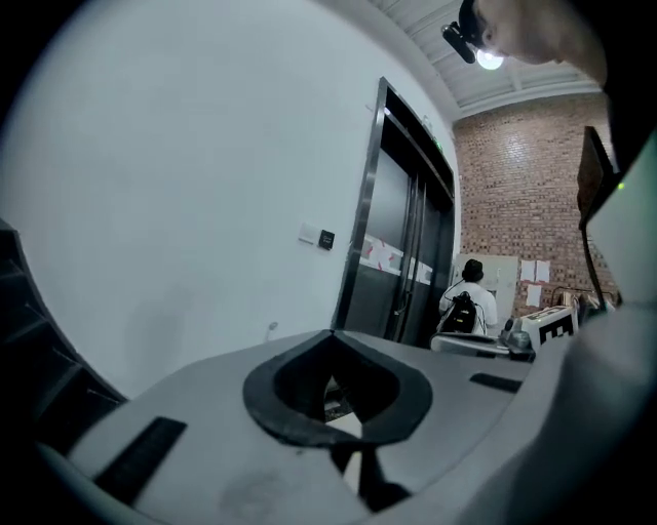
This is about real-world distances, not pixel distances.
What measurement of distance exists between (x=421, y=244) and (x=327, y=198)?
1343 mm

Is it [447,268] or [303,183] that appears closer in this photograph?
[303,183]

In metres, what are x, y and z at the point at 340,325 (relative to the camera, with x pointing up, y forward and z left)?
(-0.360, 0.823, -0.061)

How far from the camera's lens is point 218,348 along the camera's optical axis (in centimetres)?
48.4

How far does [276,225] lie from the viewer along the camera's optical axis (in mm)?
617

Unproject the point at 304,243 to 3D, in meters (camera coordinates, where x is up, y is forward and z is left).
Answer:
(0.081, 0.699, 0.114)

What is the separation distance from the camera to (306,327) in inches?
28.55

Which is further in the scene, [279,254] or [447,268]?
[447,268]

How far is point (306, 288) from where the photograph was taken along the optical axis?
28.25 inches

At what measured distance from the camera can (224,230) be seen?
1.622ft

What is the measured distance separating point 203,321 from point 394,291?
1.425 m

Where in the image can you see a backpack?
(467, 307)

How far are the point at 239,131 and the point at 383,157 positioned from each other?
1186mm

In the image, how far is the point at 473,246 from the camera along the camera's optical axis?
2.029 m

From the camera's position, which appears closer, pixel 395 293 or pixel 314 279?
pixel 314 279

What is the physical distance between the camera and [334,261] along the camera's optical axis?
2.639 feet

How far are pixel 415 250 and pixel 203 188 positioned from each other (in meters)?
1.766

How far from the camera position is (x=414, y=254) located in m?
1.539
